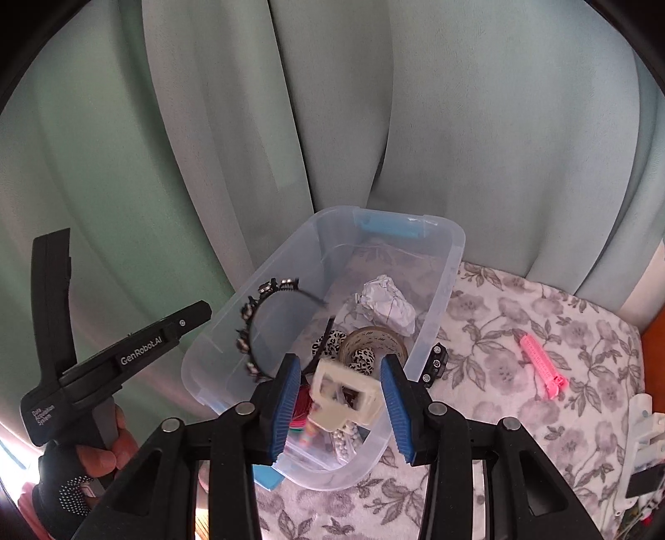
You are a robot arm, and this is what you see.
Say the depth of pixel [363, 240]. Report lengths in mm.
370 mm
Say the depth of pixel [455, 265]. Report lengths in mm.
232 mm
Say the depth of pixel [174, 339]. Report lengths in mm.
157 mm
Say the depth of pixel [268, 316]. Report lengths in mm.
323 mm
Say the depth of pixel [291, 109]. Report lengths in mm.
276 mm
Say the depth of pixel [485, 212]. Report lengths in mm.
324 mm
